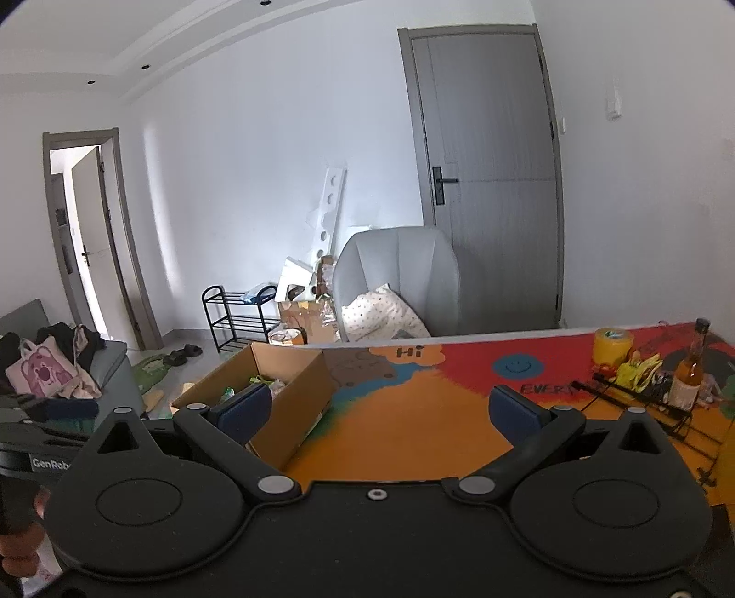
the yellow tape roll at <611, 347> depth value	503 millimeters
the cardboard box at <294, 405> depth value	443 millimeters
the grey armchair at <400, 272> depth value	1298 millimeters
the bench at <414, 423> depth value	488 millimeters
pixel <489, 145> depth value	1824 millimeters
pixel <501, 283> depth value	2110 millimeters
